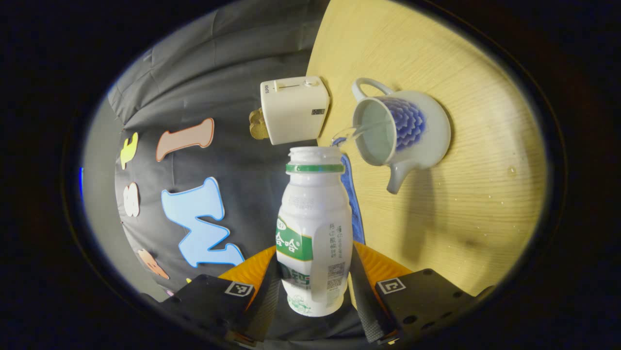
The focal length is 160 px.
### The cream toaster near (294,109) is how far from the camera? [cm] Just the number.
37.8

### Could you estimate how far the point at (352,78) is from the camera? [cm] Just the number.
26.1

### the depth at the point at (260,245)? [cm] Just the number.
43.5

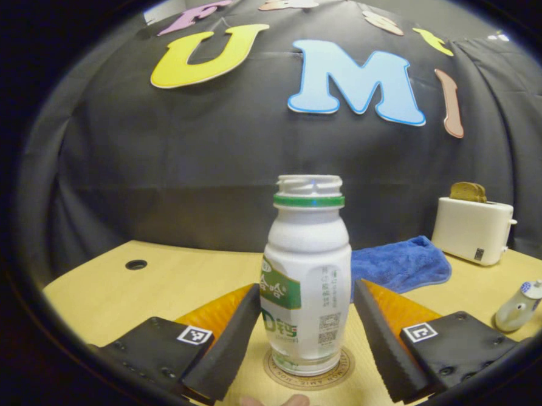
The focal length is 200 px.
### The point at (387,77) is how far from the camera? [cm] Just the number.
32.9

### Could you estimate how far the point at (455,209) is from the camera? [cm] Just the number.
31.6

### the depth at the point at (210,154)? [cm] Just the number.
38.3

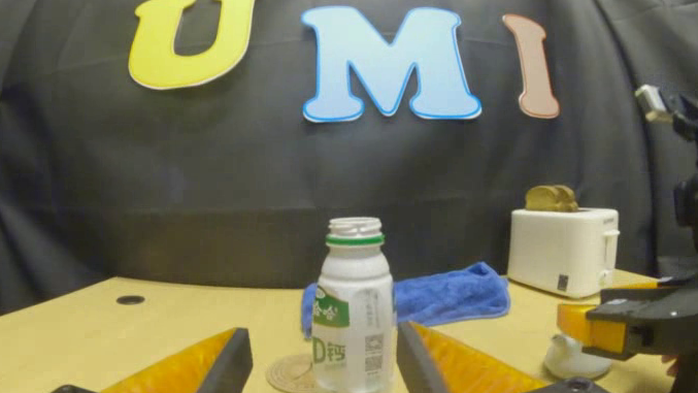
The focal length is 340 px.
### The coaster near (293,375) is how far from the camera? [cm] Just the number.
29.1

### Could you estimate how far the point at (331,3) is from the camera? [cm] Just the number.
59.1

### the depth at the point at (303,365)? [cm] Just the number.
31.2

